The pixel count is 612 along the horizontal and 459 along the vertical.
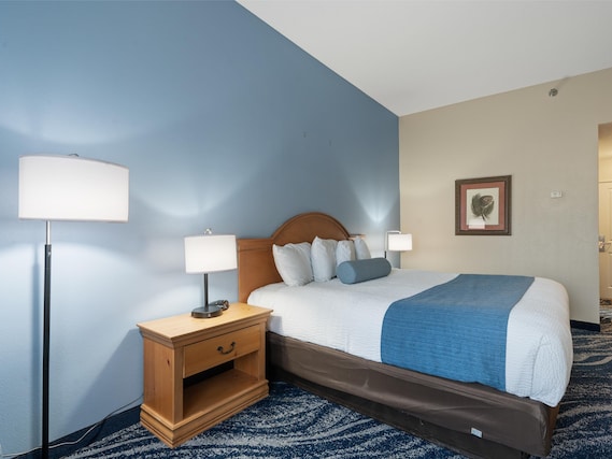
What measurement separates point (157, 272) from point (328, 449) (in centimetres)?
146

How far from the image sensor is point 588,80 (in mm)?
3628

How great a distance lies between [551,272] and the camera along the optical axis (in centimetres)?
389

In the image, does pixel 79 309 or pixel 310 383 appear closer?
pixel 79 309

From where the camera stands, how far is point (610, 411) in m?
2.01

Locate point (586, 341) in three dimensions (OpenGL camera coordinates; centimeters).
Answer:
(298, -119, -333)

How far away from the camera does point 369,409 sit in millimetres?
2009

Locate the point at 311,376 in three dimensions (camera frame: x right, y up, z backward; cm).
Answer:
(4, -100, -219)

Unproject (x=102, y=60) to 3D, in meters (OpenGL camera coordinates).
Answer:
(-1.16, 0.96, -1.90)

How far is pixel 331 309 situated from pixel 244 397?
800 millimetres

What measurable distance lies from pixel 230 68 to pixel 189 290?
176 centimetres

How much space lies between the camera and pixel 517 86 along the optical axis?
13.2 feet

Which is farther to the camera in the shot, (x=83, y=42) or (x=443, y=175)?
(x=443, y=175)

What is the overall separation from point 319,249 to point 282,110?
1.38m

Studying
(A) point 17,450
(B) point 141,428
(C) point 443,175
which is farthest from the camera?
(C) point 443,175

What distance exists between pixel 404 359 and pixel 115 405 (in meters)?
1.68

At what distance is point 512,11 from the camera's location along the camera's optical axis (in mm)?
2642

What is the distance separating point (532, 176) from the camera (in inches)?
158

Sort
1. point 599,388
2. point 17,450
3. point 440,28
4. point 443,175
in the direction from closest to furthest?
point 17,450
point 599,388
point 440,28
point 443,175

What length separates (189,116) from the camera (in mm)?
2333

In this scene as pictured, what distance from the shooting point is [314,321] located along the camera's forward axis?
7.10 feet

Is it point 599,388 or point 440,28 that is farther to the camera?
point 440,28

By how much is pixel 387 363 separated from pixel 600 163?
5991mm
